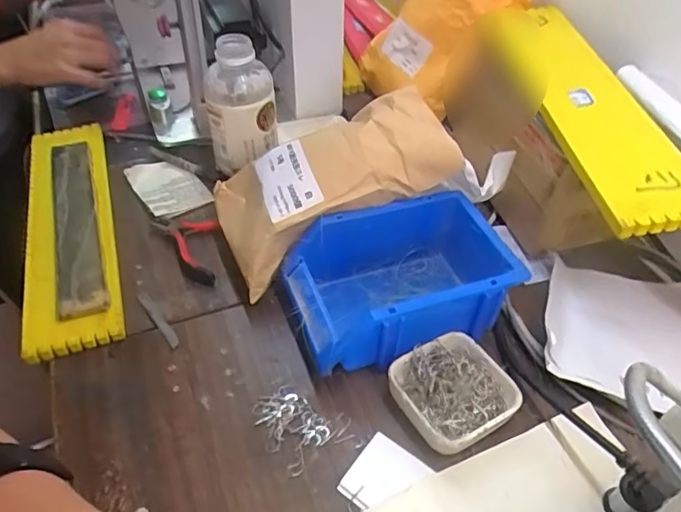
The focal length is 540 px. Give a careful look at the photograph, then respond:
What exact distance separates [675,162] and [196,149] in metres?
0.517

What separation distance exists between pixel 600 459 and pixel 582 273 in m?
0.183

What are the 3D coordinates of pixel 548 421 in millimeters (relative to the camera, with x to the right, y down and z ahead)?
(162, 129, 424)

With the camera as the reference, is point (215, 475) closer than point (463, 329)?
Yes

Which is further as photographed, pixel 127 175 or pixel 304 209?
pixel 127 175

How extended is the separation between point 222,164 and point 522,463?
44.6cm

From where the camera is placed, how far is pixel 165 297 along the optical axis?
1.658ft

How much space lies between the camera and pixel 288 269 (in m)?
0.490

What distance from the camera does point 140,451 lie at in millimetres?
403

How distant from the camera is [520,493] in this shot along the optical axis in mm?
390

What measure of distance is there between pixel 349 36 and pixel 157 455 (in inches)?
30.29

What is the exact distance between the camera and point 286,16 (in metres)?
0.683

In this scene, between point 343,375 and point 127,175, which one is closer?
point 343,375

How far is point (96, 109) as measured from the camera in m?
0.783

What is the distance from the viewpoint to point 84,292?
19.08 inches

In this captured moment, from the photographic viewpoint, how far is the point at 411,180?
0.481 metres

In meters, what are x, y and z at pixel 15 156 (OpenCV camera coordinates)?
(-0.473, -0.145, 0.791)

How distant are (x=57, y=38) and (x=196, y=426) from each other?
50.9cm

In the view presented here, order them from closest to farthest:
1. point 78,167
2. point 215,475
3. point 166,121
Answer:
point 215,475, point 78,167, point 166,121

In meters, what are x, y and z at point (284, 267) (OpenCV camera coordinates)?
(-0.051, 0.010, 0.490)

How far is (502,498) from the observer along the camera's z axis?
0.386m

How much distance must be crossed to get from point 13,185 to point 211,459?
58.5 cm

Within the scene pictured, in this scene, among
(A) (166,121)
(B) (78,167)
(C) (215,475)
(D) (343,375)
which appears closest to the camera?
(C) (215,475)
